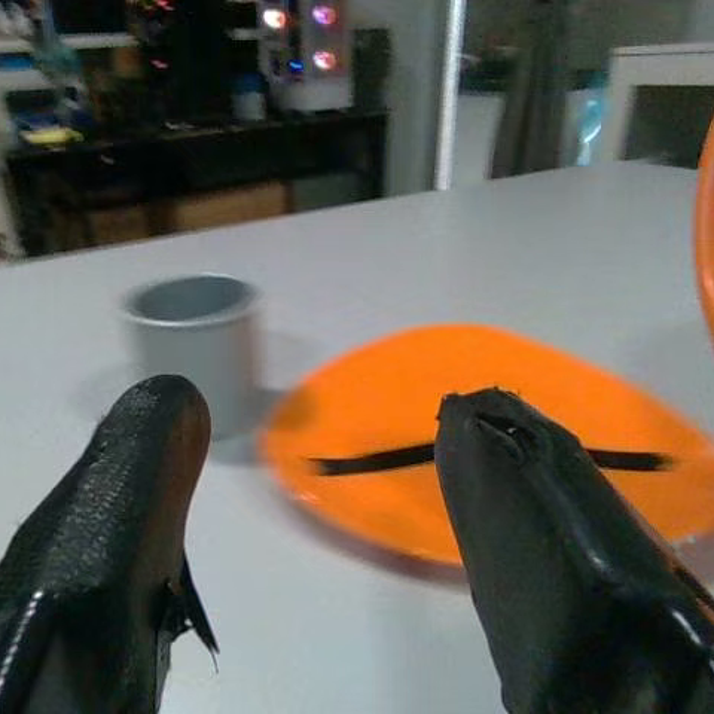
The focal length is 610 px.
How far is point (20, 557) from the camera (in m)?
0.062
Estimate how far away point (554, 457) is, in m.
0.071
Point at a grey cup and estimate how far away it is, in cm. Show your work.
Location: (191, 335)
Opposite edges: (135, 360), (260, 353)
Size in pixels = sqrt((260 - 135)**2 + (360 - 353)**2) = 125 px
Real size ~ 7.3 cm
Distance = focal length * real size / size in pixels = 610 * 7.3 / 125 = 35.6 cm
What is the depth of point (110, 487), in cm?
6.7
